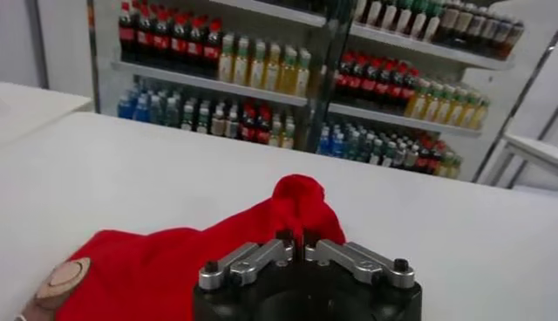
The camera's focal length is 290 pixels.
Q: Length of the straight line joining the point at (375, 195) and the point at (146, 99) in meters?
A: 1.21 metres.
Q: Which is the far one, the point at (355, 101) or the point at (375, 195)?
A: The point at (355, 101).
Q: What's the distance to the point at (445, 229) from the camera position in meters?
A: 0.49 metres.
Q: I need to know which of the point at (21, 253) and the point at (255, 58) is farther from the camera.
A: The point at (255, 58).
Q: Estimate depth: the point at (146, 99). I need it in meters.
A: 1.36 metres.
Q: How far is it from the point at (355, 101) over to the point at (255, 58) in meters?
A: 0.53 metres.
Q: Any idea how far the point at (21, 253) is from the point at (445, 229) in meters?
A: 0.58 metres.
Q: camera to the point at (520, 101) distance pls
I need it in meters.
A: 1.37 metres.
